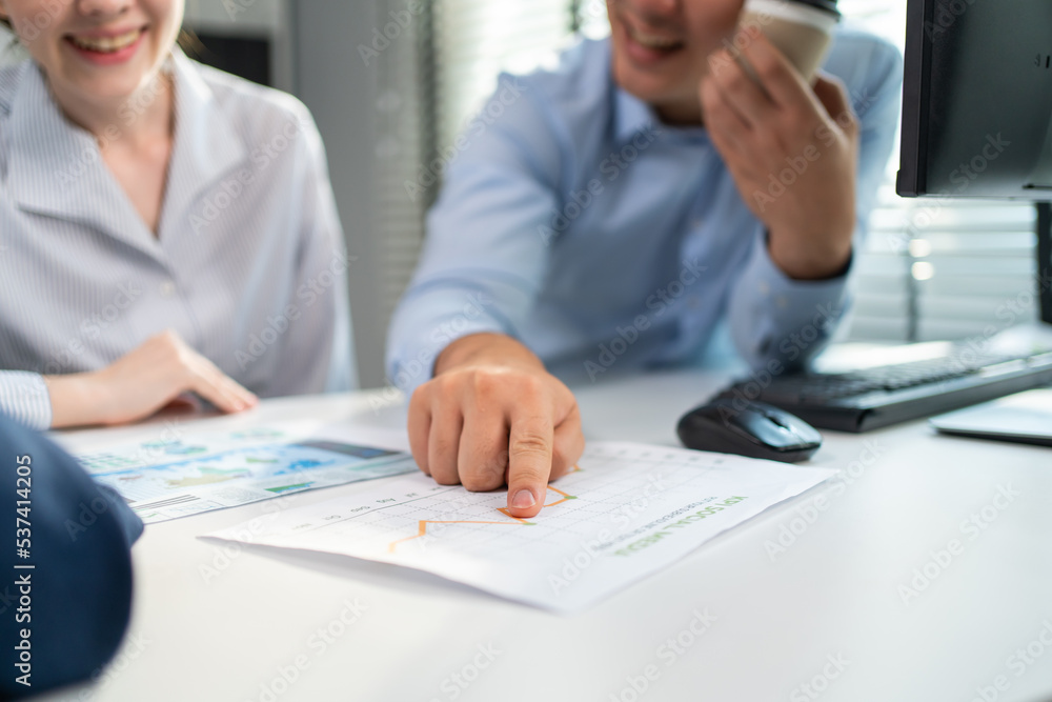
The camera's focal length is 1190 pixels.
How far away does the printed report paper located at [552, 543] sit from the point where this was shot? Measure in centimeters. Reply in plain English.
From the lens, the printed report paper located at [552, 543] is about 56.4 centimeters away.
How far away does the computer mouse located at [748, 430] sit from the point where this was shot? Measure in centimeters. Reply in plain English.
From the lens, the computer mouse located at [748, 430] is about 70.1 centimeters away.
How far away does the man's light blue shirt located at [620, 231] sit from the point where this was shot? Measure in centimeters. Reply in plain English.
From the lens, the man's light blue shirt located at [620, 231] is about 107.6 centimeters away.
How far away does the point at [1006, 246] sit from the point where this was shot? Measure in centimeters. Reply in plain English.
From the lens, the point at [1006, 246] is about 128.8 centimeters away.
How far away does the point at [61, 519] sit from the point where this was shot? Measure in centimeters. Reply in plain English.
From the lens, the point at [61, 519] is about 44.7 centimeters away.
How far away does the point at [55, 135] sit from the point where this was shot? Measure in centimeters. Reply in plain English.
From the lens, the point at [55, 135] is about 102.1 centimeters away.
